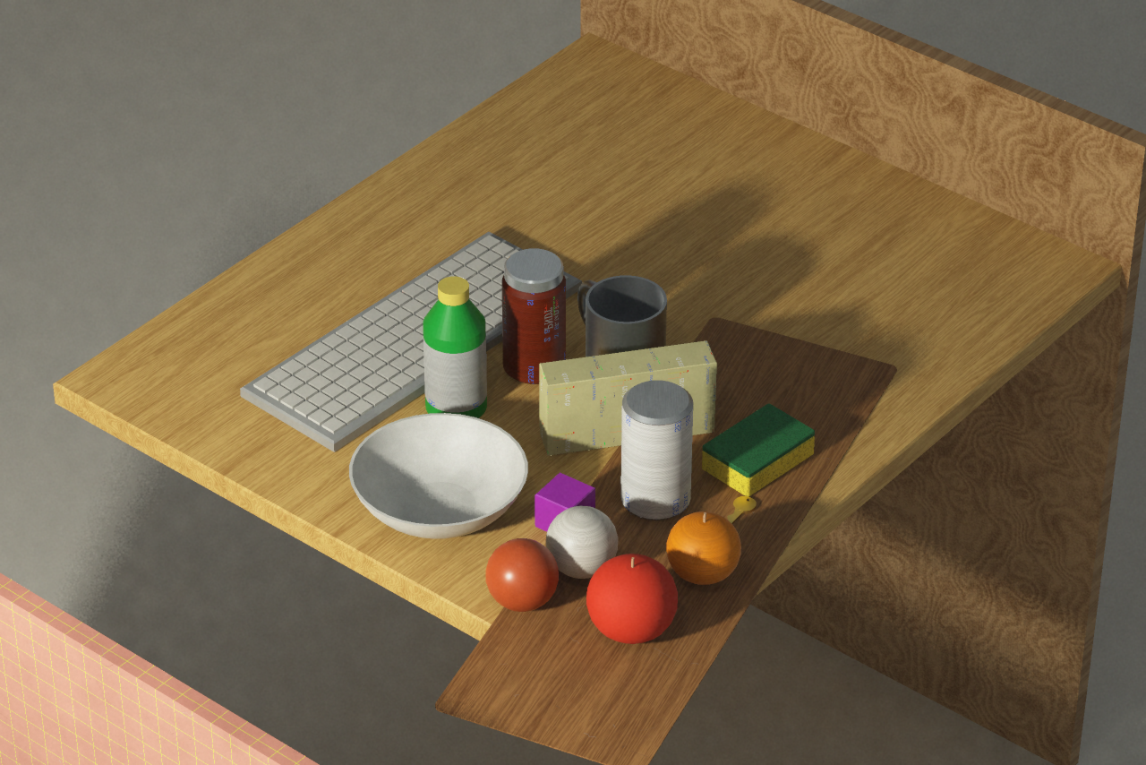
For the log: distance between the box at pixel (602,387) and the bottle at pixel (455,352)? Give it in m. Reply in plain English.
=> The real-world distance between the box at pixel (602,387) and the bottle at pixel (455,352) is approximately 0.15 m.
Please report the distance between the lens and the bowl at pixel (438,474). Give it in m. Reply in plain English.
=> The camera is separated from the bowl at pixel (438,474) by 3.34 m.
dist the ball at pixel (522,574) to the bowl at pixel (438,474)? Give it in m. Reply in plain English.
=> The direct distance between the ball at pixel (522,574) and the bowl at pixel (438,474) works out to 0.23 m.
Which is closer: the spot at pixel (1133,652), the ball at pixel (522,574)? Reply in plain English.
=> For the spot at pixel (1133,652) versus the ball at pixel (522,574), closer to the camera is the ball at pixel (522,574).
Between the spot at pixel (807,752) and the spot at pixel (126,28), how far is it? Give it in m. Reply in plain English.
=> The actual distance between the spot at pixel (126,28) and the spot at pixel (807,752) is close to 1.85 m.
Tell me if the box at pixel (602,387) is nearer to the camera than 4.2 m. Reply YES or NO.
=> YES
